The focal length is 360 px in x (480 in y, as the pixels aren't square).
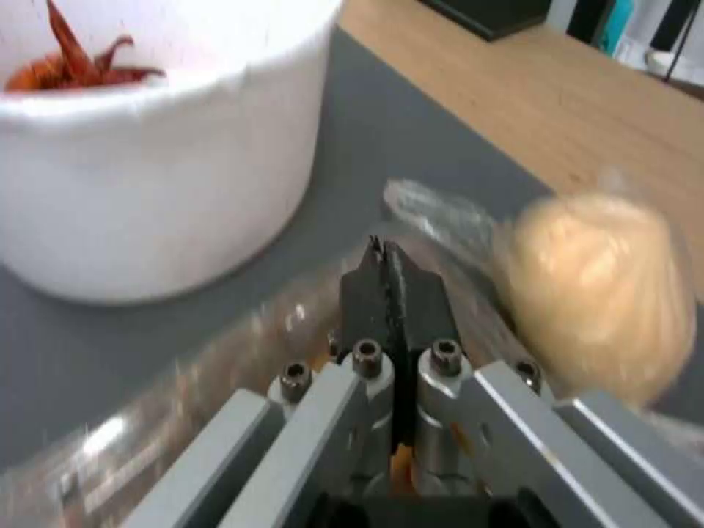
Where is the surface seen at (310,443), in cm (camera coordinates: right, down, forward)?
(-0.8, 2.5, 6.6)

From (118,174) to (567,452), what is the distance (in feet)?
0.473

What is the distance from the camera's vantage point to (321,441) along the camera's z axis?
67mm

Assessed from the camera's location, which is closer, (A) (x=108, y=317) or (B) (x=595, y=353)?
(B) (x=595, y=353)

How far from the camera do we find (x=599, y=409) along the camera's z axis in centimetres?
7.1

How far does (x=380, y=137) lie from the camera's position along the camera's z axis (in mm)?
274

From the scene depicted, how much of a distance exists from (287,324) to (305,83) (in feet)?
0.280

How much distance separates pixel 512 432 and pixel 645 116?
1.260 feet

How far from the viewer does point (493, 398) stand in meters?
0.072

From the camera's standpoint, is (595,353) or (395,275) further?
(595,353)

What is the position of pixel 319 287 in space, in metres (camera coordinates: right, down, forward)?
(-0.018, 0.010, 0.188)

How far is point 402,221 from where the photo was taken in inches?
8.75

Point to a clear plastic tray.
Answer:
(183, 410)

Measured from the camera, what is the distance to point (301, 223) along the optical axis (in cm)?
21.7

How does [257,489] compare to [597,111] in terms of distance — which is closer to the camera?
[257,489]

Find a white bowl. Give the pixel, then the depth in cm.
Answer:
(147, 161), 12.7 cm

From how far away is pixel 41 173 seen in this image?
11.8 cm

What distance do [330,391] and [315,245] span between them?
0.135m

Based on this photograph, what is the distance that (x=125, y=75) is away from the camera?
0.241 metres
